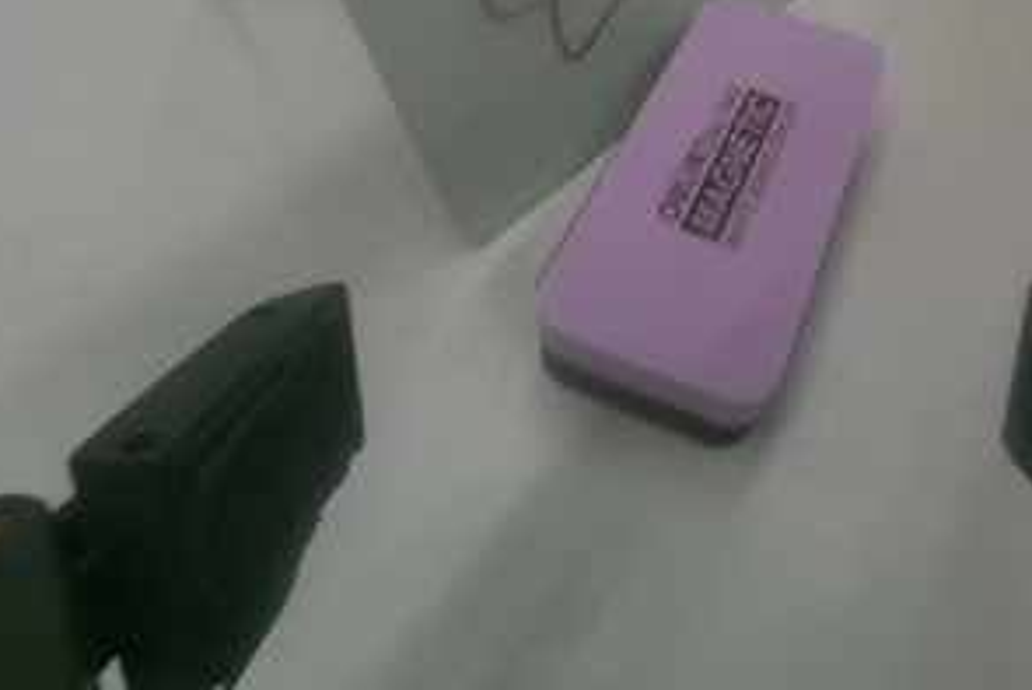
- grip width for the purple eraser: 5.0 cm
